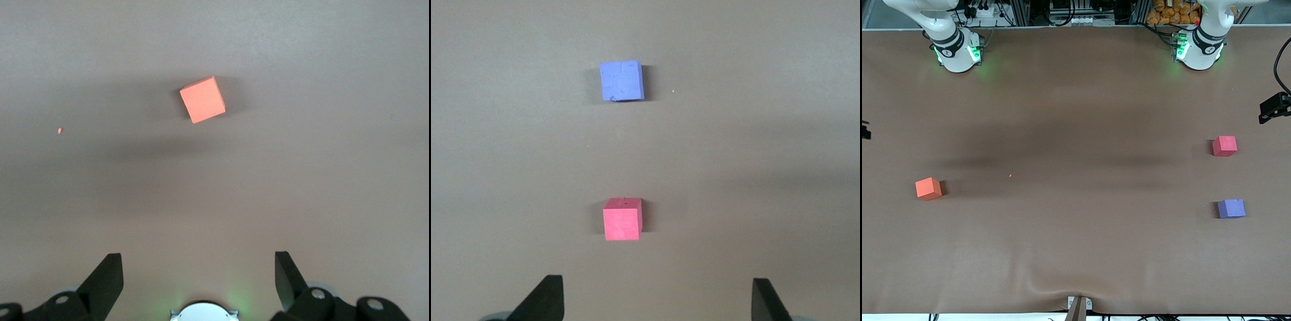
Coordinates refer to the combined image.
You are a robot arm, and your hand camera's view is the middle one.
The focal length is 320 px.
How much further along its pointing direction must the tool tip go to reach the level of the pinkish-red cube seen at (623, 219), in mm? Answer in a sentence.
Measured along the approach axis, the fingertips are short of the pinkish-red cube seen at (623, 219) by 392 millimetres.

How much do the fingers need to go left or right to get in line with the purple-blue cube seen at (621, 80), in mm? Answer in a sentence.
The left/right displacement of the purple-blue cube seen at (621, 80) relative to the tool tip is 80 millimetres to the left.

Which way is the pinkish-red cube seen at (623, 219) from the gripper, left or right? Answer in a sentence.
To line up with the pinkish-red cube seen at (623, 219), the gripper must shift left.

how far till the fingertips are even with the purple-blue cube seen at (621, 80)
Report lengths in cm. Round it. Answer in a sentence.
The approach depth from the fingertips to the purple-blue cube seen at (621, 80) is about 36 centimetres.

